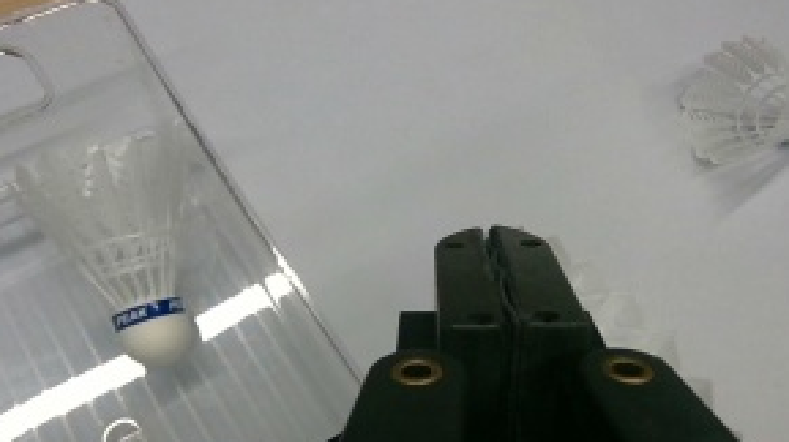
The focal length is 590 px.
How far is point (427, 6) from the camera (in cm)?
33.5
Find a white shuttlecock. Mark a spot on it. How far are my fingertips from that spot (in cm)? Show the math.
Where the fingertips would meet: pixel (498, 313), depth ≈ 11.2 cm
White shuttlecock: pixel (752, 110), depth ≈ 32.9 cm
Forward = object depth − fingertip depth = 32.9 − 11.2 = 21.7 cm
Right of the fingertips ≈ 16.2 cm
Down from the fingertips ≈ -11.0 cm
Distance = √(forward² + right² + down²) = √(21.7² + 16.2² + (-11.0)²) = 29.2 cm
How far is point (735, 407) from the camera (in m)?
0.28
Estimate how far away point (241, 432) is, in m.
0.23
